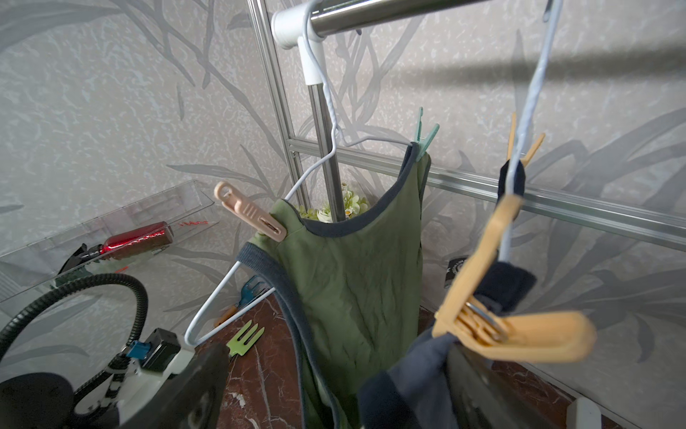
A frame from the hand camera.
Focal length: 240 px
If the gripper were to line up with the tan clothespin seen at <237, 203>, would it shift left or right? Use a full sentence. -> With respect to the fingers, the tan clothespin seen at <237, 203> is located on the left.
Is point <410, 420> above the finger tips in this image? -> No.
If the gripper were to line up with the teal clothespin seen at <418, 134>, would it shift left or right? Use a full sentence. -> With respect to the fingers, the teal clothespin seen at <418, 134> is located on the right.
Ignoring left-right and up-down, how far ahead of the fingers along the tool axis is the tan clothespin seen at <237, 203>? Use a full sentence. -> Moving straight along its axis, the tool tip reaches the level of the tan clothespin seen at <237, 203> after 97 millimeters.
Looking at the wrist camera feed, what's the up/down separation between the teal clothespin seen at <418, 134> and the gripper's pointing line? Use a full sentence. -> The vertical component of the teal clothespin seen at <418, 134>'s offset from the gripper axis, in the wrist image, is 25 millimeters up.
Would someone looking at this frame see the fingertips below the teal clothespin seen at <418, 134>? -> Yes.
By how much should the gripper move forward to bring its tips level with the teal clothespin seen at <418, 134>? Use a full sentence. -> Ignoring sideways offset, the teal clothespin seen at <418, 134> is ahead of the fingertips along the gripper's pointing direction by 332 millimeters.
